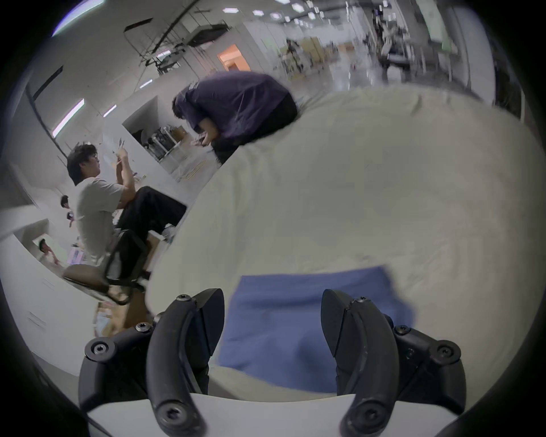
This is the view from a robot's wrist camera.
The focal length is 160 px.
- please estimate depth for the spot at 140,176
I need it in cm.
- Approx. 338.5cm
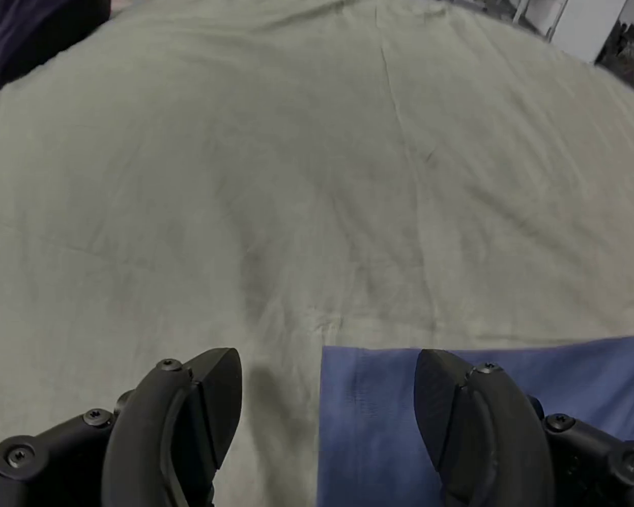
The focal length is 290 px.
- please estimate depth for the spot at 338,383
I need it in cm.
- Approx. 12.6cm
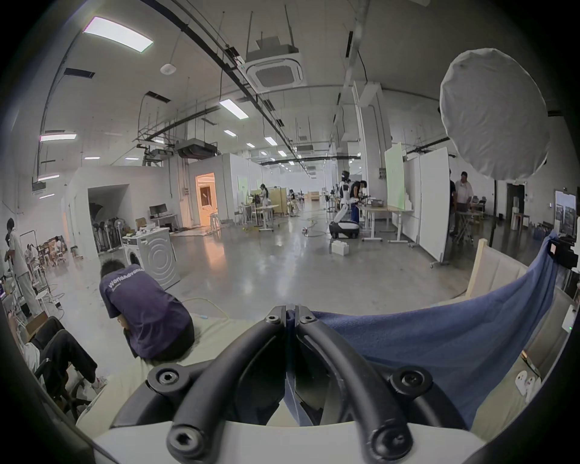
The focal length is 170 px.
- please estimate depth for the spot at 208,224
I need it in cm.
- Approx. 666.9cm
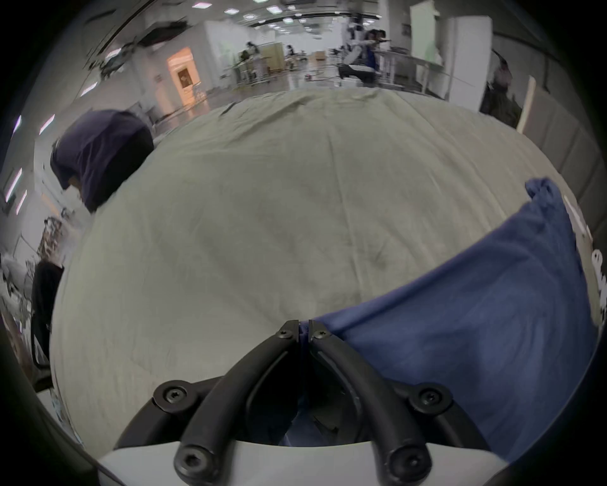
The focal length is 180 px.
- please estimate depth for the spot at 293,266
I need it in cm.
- Approx. 11.6cm
